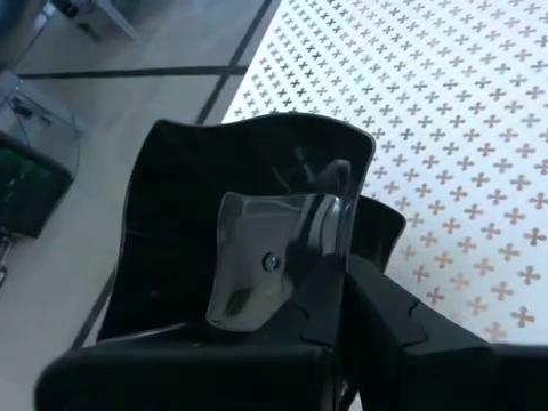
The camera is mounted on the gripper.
How far away from the viewer does the point at x=5, y=143 sit? In centimetres, please.
=> about 236 cm
How far is the glossy black wavy-edged dish at x=227, y=171 located from the point at x=263, y=86? In centimetres, please.
=> about 15 cm
How far from the point at x=47, y=200 is the point at x=223, y=66? In centimetres, please.
=> about 144 cm
What's the camera depth reading for the glossy black wavy-edged dish at x=227, y=171? In centimetres, please.
=> about 14 cm
Is the camera more than 60 cm away from the point at x=263, y=86?
=> no
